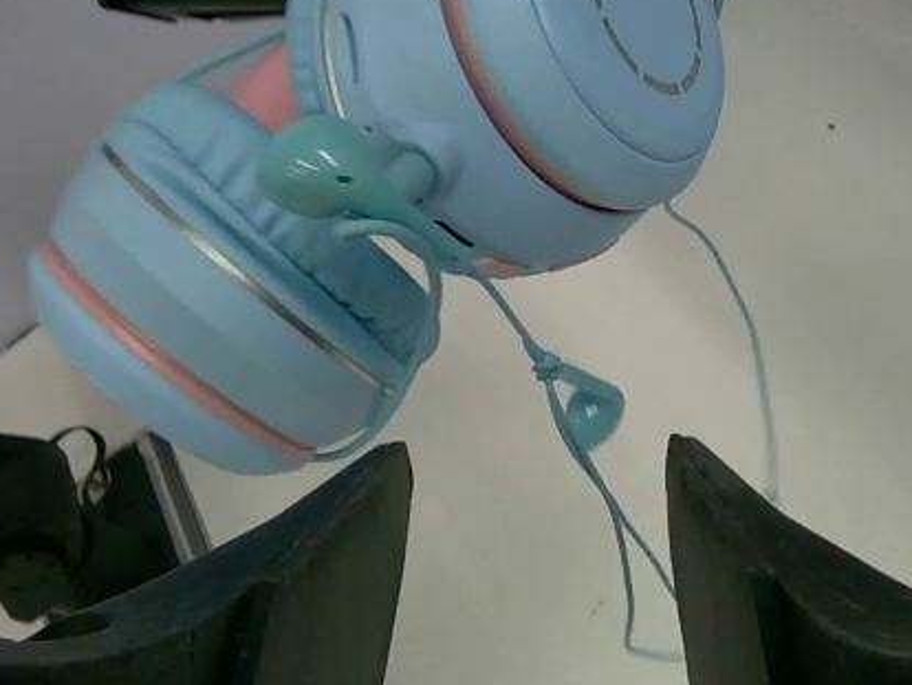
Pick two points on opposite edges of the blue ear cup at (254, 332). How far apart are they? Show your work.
Actual size ≈ 6.9 cm
Edge pixels: (86, 159), (352, 433)
Apparent size = sqrt((352 - 86)^2 + (433 - 159)^2) = 382 px
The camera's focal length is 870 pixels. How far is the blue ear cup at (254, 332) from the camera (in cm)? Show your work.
Depth = focal length * actual size / apparent size = 870 * 6.9 / 382 = 15.7 cm
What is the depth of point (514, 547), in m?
0.49
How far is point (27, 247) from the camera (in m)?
0.69
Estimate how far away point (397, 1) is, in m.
0.13
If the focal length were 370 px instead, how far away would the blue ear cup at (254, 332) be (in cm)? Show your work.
Depth = focal length * actual size / apparent size = 370 * 6.9 / 382 = 6.7 cm
